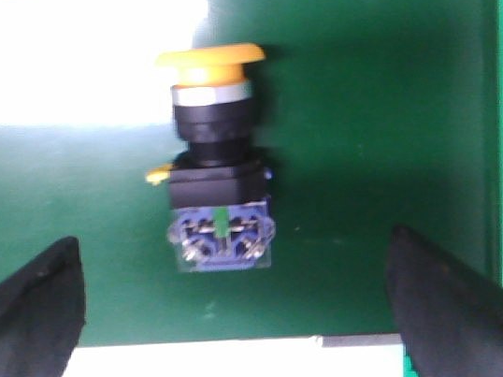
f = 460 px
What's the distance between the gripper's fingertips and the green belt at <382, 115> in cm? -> 9.7
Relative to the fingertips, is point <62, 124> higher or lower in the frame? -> higher
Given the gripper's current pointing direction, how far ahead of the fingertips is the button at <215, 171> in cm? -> 5.4
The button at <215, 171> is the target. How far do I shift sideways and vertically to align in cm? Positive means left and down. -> [0.8, -0.3]
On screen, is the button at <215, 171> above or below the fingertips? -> above
